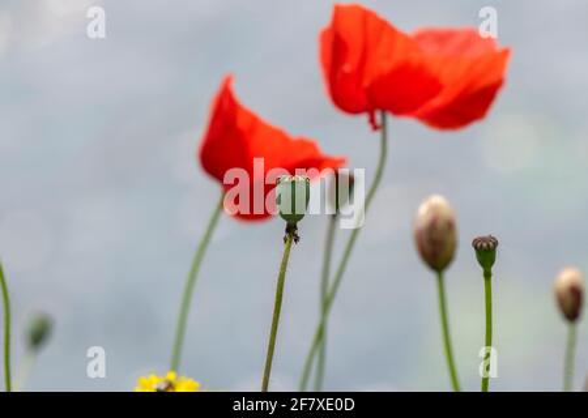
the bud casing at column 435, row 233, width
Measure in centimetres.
1.2 cm
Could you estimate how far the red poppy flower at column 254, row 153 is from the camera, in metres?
Its depth is about 0.542 m.
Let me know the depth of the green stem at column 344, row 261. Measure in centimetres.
50.2 cm or so.
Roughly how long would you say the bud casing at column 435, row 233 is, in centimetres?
around 2.1 cm
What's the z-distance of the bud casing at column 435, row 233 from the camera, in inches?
18.3 in from the camera.
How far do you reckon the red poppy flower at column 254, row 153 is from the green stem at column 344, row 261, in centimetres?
approx 5.9 cm
